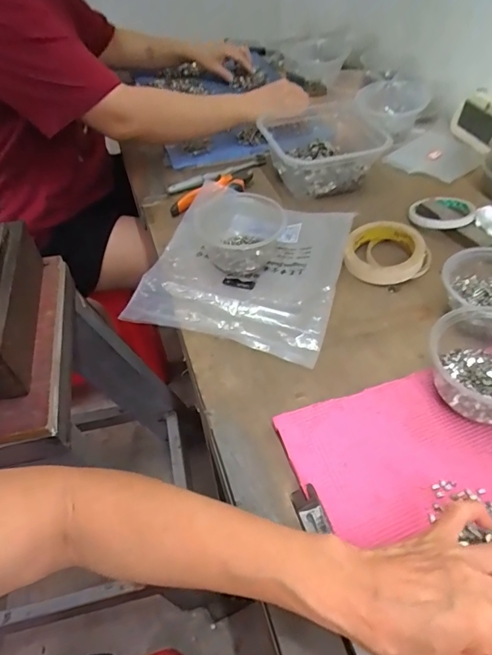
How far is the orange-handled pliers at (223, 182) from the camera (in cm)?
67.4
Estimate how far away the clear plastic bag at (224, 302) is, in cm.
56.4
